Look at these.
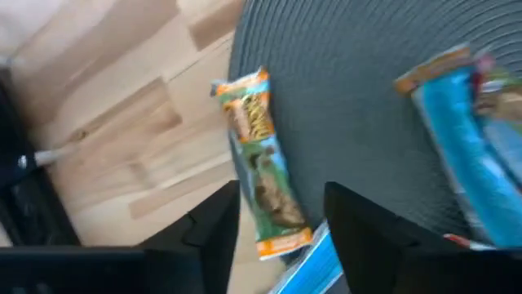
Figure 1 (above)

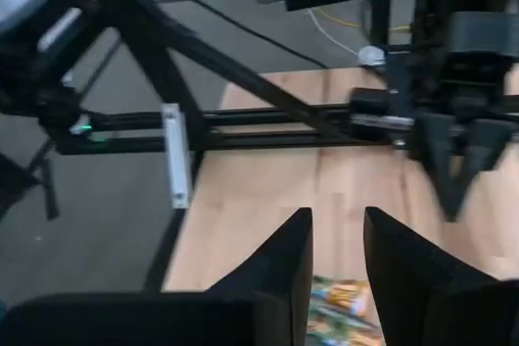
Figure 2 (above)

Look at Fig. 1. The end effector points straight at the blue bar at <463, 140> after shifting 4 in right and 0 in up.
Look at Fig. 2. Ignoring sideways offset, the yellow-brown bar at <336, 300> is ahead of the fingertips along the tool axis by 8 in.
